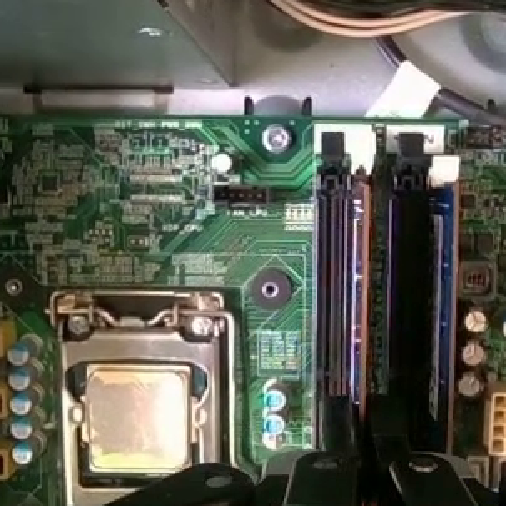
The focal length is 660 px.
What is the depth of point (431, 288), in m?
0.169
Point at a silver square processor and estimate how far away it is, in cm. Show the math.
Location: (139, 404)
Edges: (137, 363), (137, 473)
Size in the image = 473 − 363 = 110 px
Physical size ≈ 3.3 cm
Distance from the camera = focal length × physical size / size in the image = 660 × 3.3 / 110 = 19.8 cm
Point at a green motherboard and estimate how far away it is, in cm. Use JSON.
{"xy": [39, 316], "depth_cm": 19.3}
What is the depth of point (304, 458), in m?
0.127
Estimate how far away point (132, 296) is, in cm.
19.2
